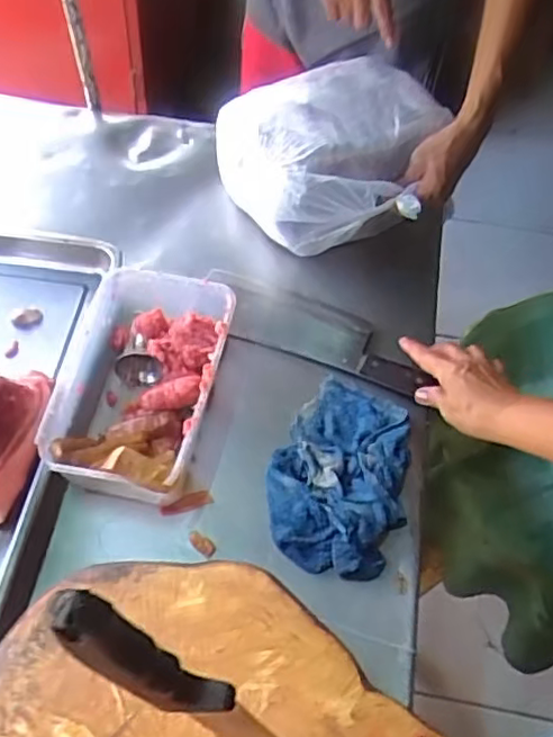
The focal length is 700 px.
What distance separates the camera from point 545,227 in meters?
1.997

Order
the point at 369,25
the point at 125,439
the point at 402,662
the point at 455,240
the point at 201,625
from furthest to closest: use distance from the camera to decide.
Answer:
the point at 455,240 > the point at 369,25 > the point at 125,439 > the point at 402,662 > the point at 201,625

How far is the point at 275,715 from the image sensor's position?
55.4 centimetres

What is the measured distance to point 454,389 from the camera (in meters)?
0.699

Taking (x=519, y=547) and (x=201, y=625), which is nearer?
(x=201, y=625)

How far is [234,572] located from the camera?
2.012 ft

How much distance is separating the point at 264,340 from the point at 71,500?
0.944ft

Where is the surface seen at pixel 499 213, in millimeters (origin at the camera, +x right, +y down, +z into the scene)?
(634, -441, 2000)

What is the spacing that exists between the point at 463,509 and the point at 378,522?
249 millimetres

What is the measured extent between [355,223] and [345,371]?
18.1 centimetres

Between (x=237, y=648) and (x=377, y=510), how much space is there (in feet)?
0.693

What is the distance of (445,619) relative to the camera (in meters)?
1.271

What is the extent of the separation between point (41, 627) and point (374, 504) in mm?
336

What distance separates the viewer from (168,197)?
3.235 ft

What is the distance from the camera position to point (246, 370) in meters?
0.822

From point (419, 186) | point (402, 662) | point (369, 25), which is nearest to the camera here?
point (402, 662)

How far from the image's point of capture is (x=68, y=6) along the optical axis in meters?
0.985

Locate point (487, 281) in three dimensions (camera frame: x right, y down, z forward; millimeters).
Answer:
(589, -242, 1967)

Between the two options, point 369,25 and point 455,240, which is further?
point 455,240

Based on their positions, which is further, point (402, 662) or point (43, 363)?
point (43, 363)

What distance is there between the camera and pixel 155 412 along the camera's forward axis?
761 mm

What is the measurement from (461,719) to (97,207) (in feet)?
3.431

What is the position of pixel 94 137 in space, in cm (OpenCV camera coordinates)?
(-27.4, -34.8, 105.6)
